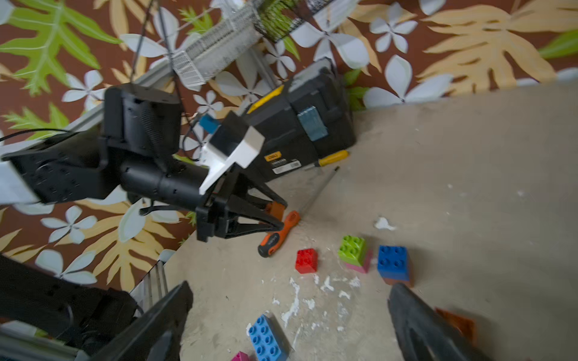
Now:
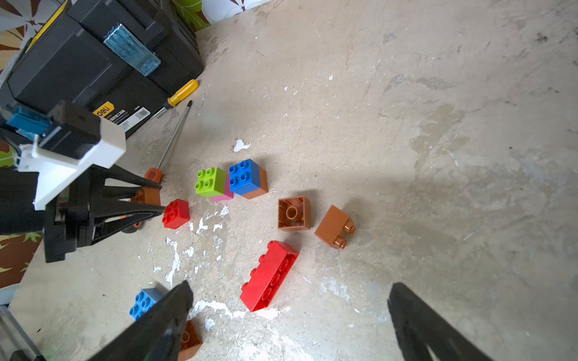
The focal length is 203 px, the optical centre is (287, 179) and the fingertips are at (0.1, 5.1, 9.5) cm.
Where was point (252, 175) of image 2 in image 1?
[406, 266]
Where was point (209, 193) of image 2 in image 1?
[349, 259]
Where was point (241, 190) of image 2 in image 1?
[388, 274]
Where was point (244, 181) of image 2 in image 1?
[397, 268]
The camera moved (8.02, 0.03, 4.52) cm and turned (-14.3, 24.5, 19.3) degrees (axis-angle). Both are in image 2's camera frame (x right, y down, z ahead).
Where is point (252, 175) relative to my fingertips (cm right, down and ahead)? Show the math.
Same point in image 1: (406, 266)
Lens distortion: small
With the camera's turn undone = (406, 266) rotated by (14.3, -24.5, -19.3) degrees = (316, 181)
Disparity in x = 316 − 252 = 64 px
Pixels from centre = 316 − 287 = 29 px
Depth = (focal length × move right − pixels from centre × move ahead) ÷ disparity = (203 × 8.02 − 29 × 4.52) ÷ 64 = (1628.06 − 131.08) ÷ 64 = 1496.98 ÷ 64 = 23.4 cm
Right of the camera = (x − centre x) × depth ÷ focal length = (252 − 287) × 23.4 ÷ 203 = -4.0 cm
Down from the camera = (y − centre y) × depth ÷ focal length = (175 − 179) × 23.4 ÷ 203 = -0.5 cm
Offset = (right, down, depth) − fingertips = (-4.0, -0.5, 23.4) − (0.1, 5.1, 9.5) = (-4.1, -5.6, 13.9) cm
Between the fingers? no
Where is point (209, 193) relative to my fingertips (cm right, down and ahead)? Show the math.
Same point in image 1: (349, 259)
Lens distortion: small
With the camera's turn undone = (349, 259) rotated by (14.3, -24.5, -19.3) degrees = (273, 194)
Disparity in x = 273 − 209 = 64 px
Pixels from centre = 273 − 287 = -14 px
Depth = (focal length × move right − pixels from centre × move ahead) ÷ disparity = (203 × 8.02 − (-14) × 4.52) ÷ 64 = (1628.06 − (-63.28)) ÷ 64 = 1691.34 ÷ 64 = 26.4 cm
Right of the camera ≈ -10.2 cm
Down from the camera ≈ 1.6 cm
Offset = (right, down, depth) − fingertips = (-10.2, 1.6, 26.4) − (0.1, 5.1, 9.5) = (-10.3, -3.5, 16.9) cm
Between the fingers? no
